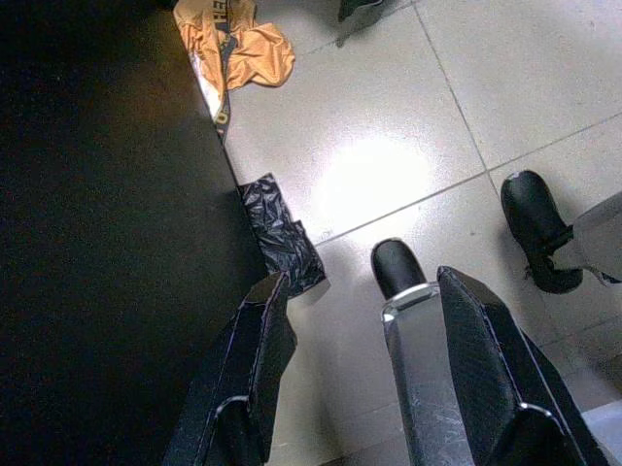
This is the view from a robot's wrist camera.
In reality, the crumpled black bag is 3.1 inches wide.
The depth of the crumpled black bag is 26.1 inches.
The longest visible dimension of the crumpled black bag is 8.0 inches.
